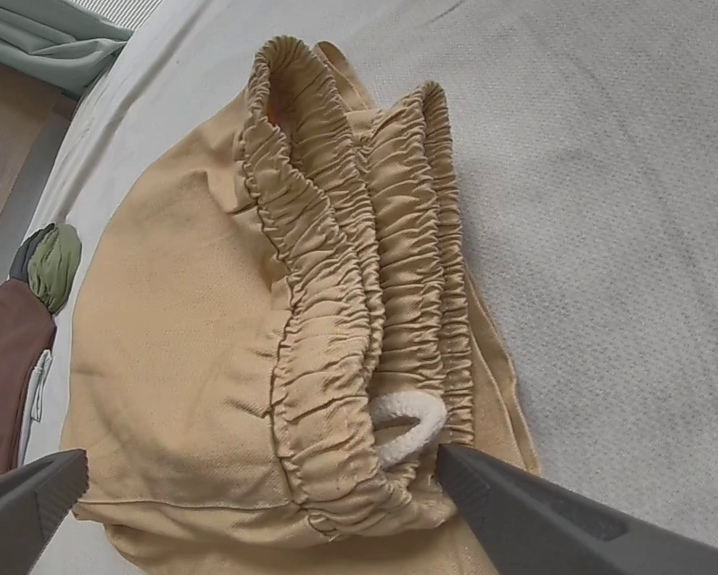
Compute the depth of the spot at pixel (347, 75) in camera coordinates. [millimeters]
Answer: 185 mm
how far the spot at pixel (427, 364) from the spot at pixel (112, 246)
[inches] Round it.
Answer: 8 in
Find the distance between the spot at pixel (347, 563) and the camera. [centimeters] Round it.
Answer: 11 cm
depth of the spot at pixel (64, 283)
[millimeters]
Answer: 369 mm
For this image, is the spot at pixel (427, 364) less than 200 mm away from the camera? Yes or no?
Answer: yes
